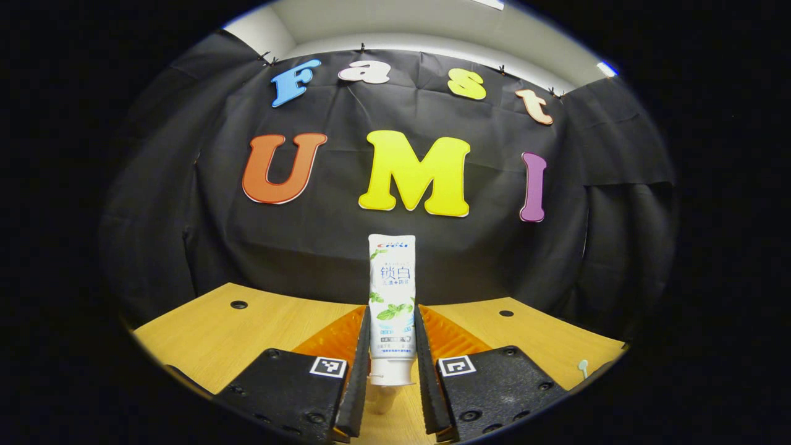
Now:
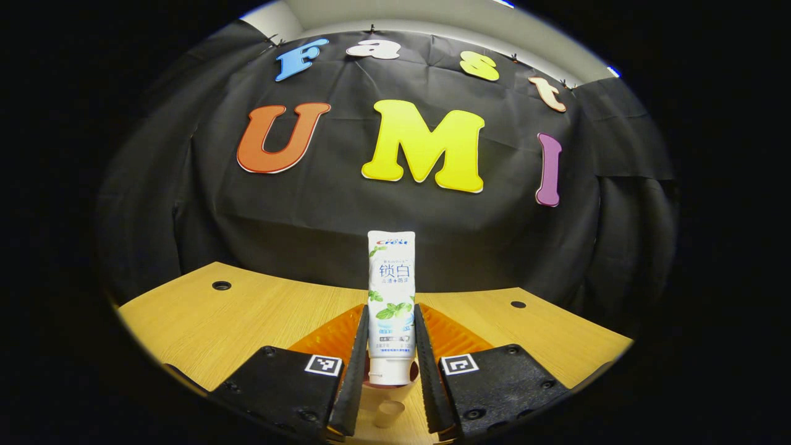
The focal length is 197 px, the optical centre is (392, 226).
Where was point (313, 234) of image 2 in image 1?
[318, 259]
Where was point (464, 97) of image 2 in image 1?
[451, 122]
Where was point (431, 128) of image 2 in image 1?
[420, 158]
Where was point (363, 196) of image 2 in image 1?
[361, 225]
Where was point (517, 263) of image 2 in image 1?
[505, 276]
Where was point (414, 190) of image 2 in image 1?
[407, 218]
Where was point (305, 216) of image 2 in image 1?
[311, 243]
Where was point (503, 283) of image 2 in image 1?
[493, 295]
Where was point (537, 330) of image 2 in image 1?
[524, 337]
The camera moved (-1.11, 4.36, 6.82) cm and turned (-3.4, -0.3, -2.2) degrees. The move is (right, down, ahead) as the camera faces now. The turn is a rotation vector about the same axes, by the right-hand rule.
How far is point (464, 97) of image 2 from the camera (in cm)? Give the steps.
In image 1: (451, 122)
Lens distortion: too large to triangulate
Depth ≈ 49.9 cm
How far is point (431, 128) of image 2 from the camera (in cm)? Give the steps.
In image 1: (420, 158)
Lens distortion: too large to triangulate
Depth ≈ 48.7 cm
